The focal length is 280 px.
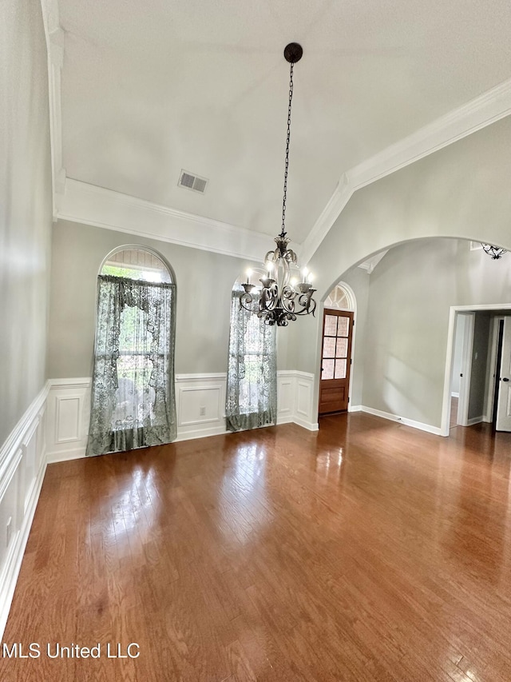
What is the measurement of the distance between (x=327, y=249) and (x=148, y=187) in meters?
2.67

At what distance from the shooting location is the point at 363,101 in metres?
2.68

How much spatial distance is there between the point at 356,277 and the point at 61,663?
614cm

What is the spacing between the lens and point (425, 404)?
16.0ft

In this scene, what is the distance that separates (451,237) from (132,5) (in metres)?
3.25

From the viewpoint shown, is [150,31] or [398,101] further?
[398,101]

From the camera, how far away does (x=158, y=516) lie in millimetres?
2346

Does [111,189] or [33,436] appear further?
[111,189]

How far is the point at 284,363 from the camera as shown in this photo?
4922 mm

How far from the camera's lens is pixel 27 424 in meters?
1.81

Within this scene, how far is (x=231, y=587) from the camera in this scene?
1.71 meters

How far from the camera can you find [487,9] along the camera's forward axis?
1.89 metres

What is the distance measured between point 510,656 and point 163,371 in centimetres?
362

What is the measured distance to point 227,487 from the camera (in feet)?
9.27

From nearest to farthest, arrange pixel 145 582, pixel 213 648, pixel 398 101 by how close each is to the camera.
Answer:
pixel 213 648 → pixel 145 582 → pixel 398 101

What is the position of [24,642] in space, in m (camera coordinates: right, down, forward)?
(-1.13, 1.47, 1.35)

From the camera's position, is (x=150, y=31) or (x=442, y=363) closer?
(x=150, y=31)

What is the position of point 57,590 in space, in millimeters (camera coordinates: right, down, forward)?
(-1166, 1470, 1634)

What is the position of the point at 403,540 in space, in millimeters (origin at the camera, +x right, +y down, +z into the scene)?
(1162, 1559, 2172)

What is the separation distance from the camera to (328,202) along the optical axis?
4066mm

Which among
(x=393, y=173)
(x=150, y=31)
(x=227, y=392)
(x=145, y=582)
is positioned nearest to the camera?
(x=145, y=582)

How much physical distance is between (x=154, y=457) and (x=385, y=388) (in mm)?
4440

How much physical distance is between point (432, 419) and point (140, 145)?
18.9 ft
